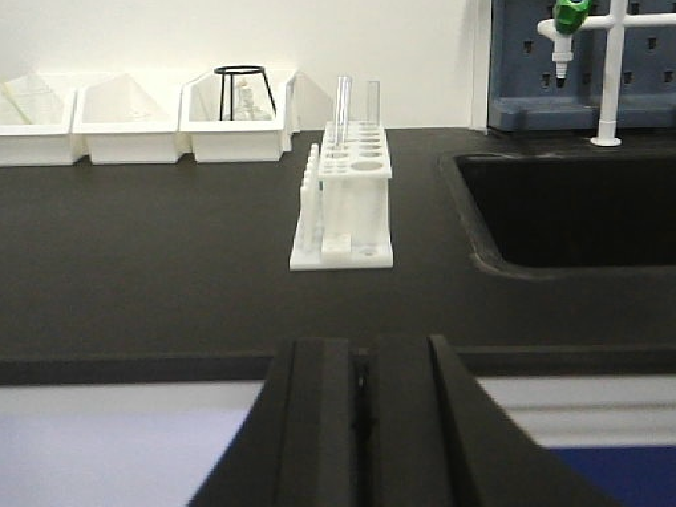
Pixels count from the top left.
How far away does the point at (348, 410) sit from the point where this was shot? (in mm)
98
Give the depth of the point at (640, 134) relative to the camera. (in mm)
1055
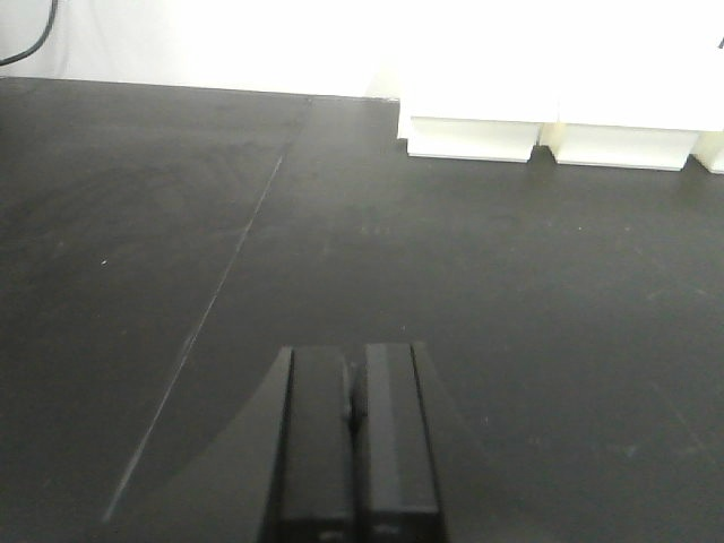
How far away does the point at (75, 200) sit from the point where this was shot? (in mm)
492
Give the depth of the point at (410, 18) relative to the camera. (in mm)
645
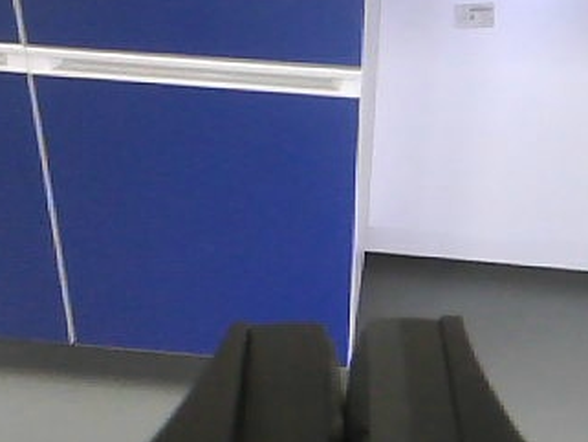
How far away does the point at (237, 224) sit from the point where this was shot? (in mm)
1134
Give the depth of the point at (369, 2) relative to the camera. (in mm)
973
